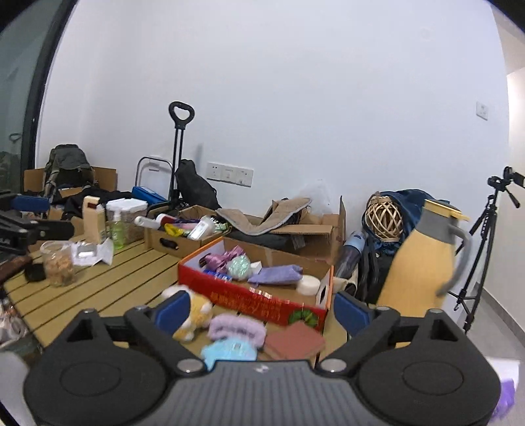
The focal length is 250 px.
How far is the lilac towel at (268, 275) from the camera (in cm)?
63.0
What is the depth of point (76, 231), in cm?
78.5
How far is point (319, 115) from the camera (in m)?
1.027
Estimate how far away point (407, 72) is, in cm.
84.0
